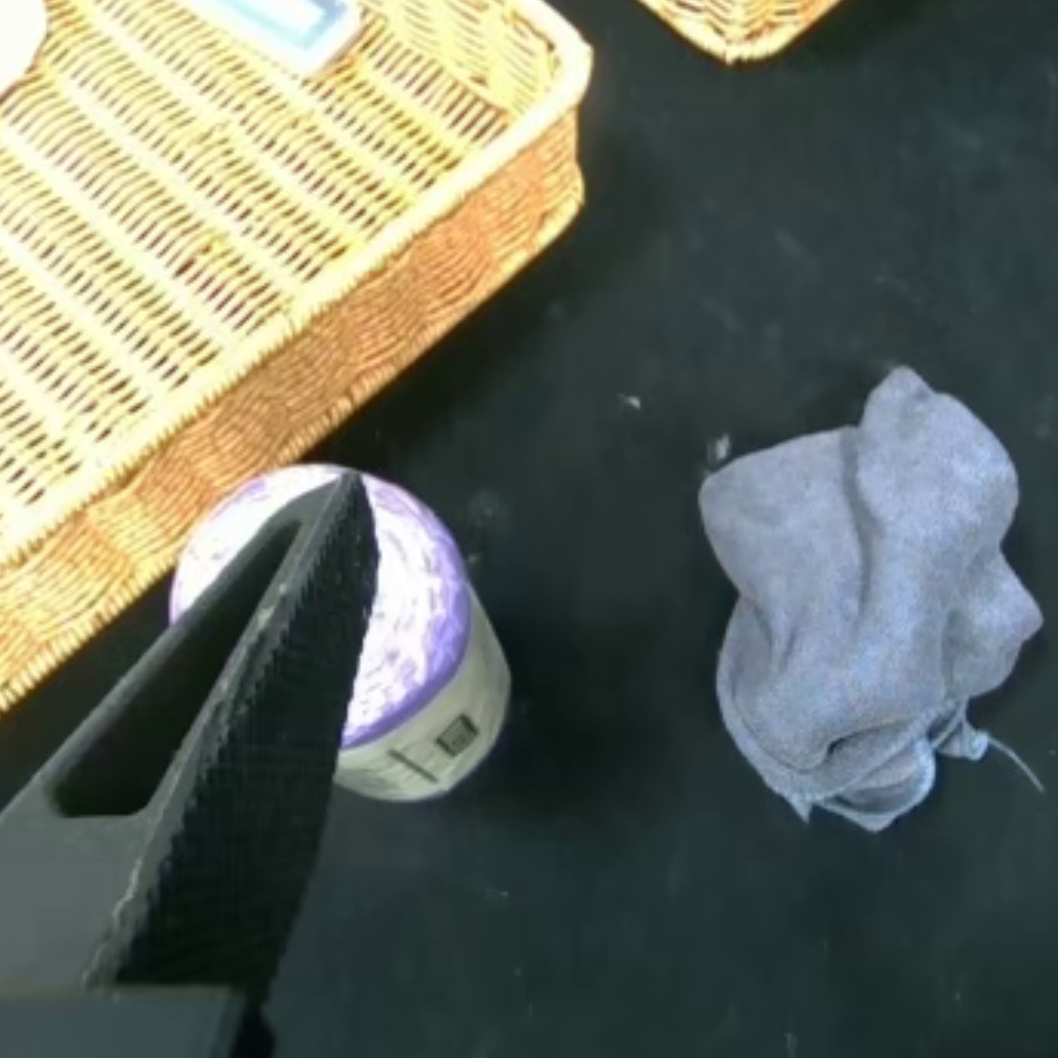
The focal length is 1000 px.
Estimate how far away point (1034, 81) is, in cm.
42.0
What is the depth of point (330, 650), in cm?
10.7
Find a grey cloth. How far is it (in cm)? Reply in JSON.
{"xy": [887, 619], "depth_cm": 26.9}
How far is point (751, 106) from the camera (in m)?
0.402
